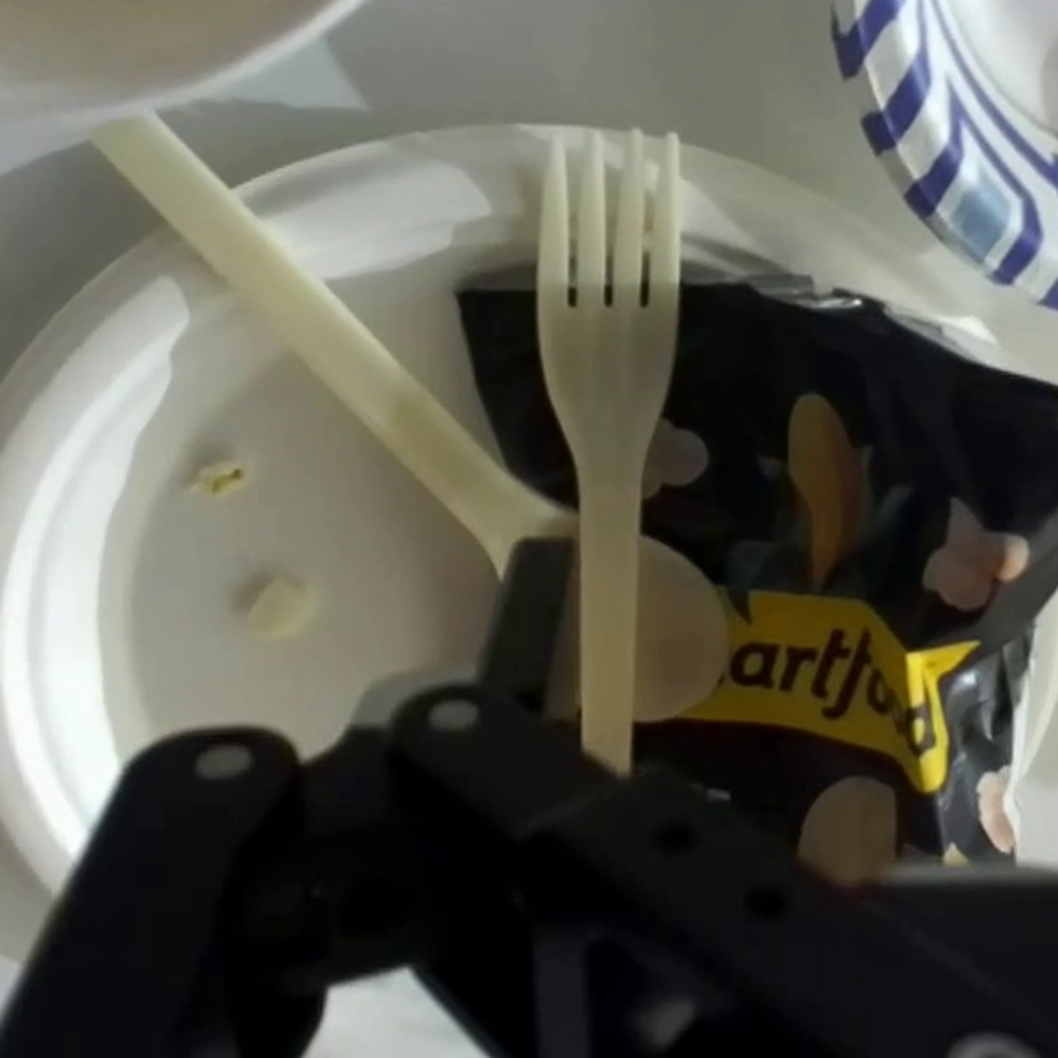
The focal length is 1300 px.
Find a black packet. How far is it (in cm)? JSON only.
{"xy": [874, 467], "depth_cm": 22.3}
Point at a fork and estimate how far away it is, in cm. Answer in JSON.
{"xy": [607, 250], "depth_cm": 22.5}
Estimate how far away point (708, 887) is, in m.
0.086
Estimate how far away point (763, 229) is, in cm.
22.5
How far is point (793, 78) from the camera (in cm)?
23.3
